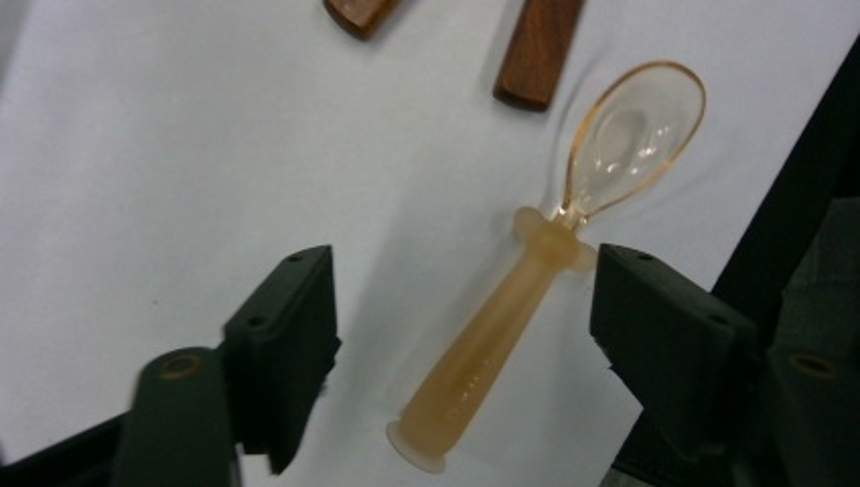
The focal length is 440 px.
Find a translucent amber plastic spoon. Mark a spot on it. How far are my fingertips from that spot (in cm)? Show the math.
Where the fingertips would meet: at (467, 273), depth ≈ 11.4 cm
Translucent amber plastic spoon: at (643, 116), depth ≈ 13.0 cm
Forward = object depth - fingertip depth = 13.0 - 11.4 = 1.6 cm
Right of the fingertips ≈ 5.4 cm
Down from the fingertips ≈ -4.5 cm
Distance = sqrt(forward^2 + right^2 + down^2) = sqrt(1.6^2 + 5.4^2 + (-4.5)^2) = 7.2 cm
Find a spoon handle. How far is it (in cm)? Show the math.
Position in the image: (441, 410)
Edges: (398, 449), (562, 227)
Apparent size = sqrt((562 - 398)^2 + (449 - 227)^2) = 276 px
Actual size ≈ 8.5 cm
Depth = focal length * actual size / apparent size = 440 * 8.5 / 276 = 13.6 cm
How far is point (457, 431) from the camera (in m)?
0.133
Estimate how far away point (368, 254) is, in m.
0.133
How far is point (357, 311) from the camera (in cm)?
13.5
